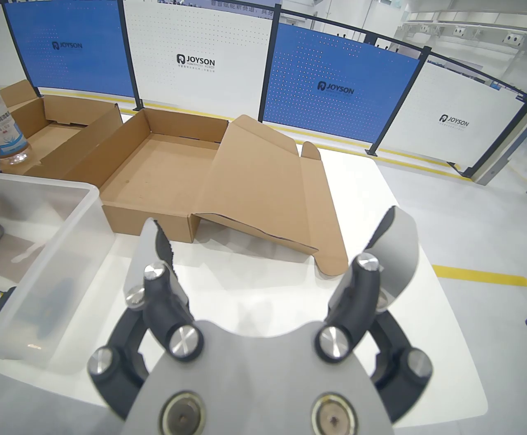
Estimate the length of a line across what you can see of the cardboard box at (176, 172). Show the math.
True span: about 48.0 cm
Opposite edges: (89, 155), (332, 204)
Apparent span = sqrt((332 - 89)^2 + (204 - 155)^2) = 248 px
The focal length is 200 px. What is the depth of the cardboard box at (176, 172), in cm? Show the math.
Depth = focal length * true span / apparent span = 200 * 48.0 / 248 = 38.7 cm
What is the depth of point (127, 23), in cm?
178.0
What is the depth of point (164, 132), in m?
0.510
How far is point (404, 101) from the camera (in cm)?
202.7
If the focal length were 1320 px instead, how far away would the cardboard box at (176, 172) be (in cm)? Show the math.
Depth = focal length * true span / apparent span = 1320 * 48.0 / 248 = 255.5 cm
